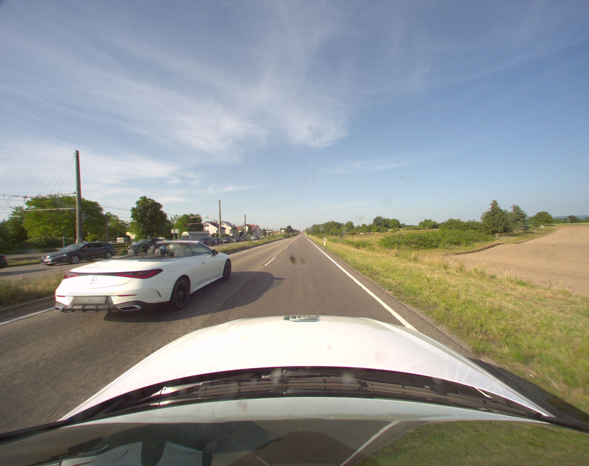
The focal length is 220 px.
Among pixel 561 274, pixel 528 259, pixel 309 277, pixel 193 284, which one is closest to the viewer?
pixel 193 284

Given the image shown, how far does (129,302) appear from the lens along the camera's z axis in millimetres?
3200

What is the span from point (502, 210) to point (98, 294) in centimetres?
7350

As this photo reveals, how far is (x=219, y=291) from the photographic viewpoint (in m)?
6.19

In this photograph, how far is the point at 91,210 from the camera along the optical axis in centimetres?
3772

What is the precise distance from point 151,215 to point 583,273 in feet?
123

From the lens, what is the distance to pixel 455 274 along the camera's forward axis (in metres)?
9.39

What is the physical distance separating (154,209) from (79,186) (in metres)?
7.41

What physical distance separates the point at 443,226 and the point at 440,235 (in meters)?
13.3

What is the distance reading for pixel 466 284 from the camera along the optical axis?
6.93 metres

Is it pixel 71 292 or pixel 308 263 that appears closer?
pixel 71 292

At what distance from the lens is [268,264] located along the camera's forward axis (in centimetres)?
1175

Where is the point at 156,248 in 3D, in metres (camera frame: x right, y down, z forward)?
(-3.23, 0.37, 5.01)

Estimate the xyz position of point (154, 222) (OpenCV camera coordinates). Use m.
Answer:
(-18.80, -1.12, 28.69)

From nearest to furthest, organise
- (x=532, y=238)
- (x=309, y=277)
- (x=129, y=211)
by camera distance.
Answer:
(x=309, y=277), (x=129, y=211), (x=532, y=238)

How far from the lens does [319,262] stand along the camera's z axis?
12.4 meters

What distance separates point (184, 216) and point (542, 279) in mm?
71644

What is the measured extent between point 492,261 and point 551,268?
4206 millimetres

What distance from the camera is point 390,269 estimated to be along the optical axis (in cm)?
941

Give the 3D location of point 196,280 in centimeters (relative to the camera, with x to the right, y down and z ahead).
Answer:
(-243, 115, 524)

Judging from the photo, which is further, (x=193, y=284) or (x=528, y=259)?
(x=528, y=259)

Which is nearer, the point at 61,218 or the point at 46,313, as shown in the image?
the point at 46,313

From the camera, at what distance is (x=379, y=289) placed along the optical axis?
249 inches
